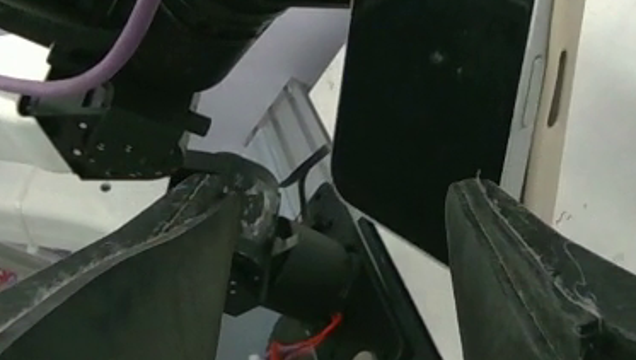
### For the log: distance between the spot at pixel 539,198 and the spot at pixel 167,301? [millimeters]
About 110 mm.

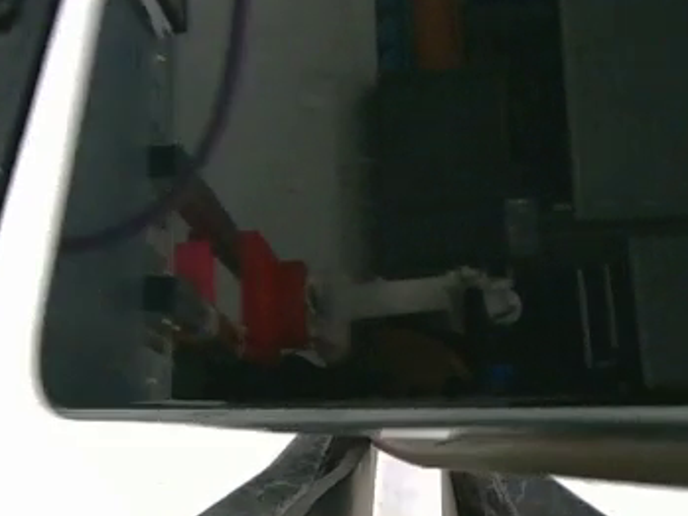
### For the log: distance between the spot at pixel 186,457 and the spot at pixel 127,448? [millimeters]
About 20 mm.

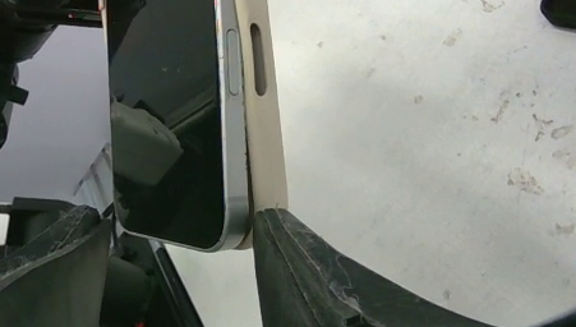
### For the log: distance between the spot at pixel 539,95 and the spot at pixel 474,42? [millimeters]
About 66 mm.

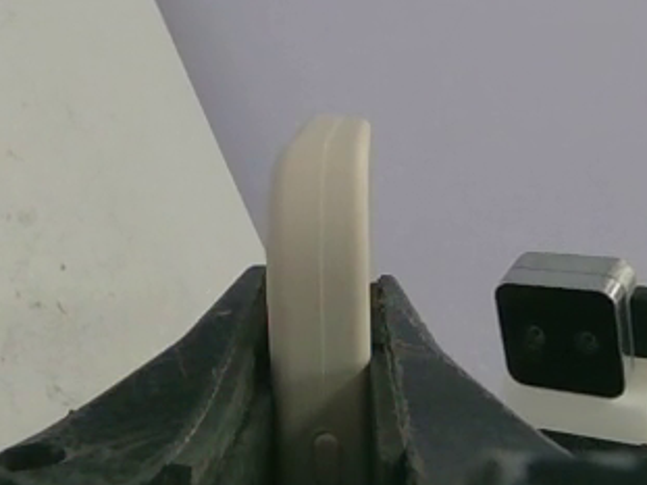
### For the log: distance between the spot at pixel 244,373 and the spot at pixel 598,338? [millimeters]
About 212 mm.

